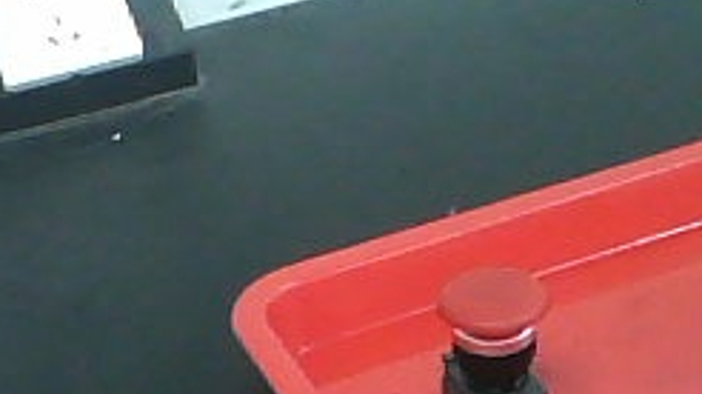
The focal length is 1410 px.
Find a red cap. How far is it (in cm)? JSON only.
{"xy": [492, 309], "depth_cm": 48.1}
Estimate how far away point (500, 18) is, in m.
0.884
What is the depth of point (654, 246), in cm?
64.1
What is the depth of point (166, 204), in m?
0.738
